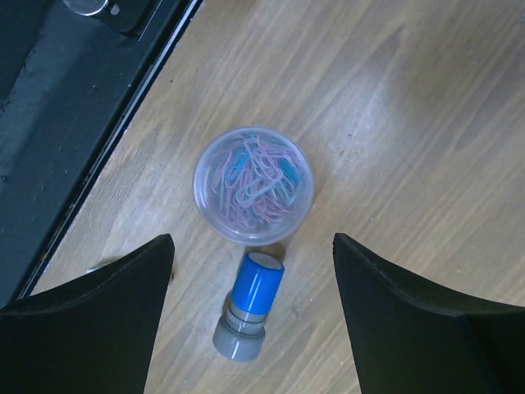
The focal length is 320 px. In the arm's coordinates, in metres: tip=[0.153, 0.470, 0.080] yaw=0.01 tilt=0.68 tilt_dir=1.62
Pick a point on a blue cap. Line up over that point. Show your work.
Blue cap: pixel (261, 271)
Where the gripper would land: (253, 230)
Gap right in the image: about 0.003 m
Gap up in the image: about -0.032 m
Image right, in the arm's axes = (cos(yaw), sin(yaw)) = (cos(0.01), sin(0.01)) = (1.000, 0.010)
Image up, in the arm's axes = (-sin(yaw), cos(yaw)) = (-0.010, 1.000)
Move = gap right * image right + gap up * image up = 0.003 * (1.000, 0.010) + (-0.032) * (-0.010, 1.000) = (0.003, -0.032) m
New position = tip + move = (0.153, 0.470) + (0.003, -0.032) = (0.156, 0.438) m
Distance to move = sqrt(0.003^2 + (-0.032)^2) = 0.032 m
Lined up already (within 0.02 m)? 0.032 >= 0.02, so no
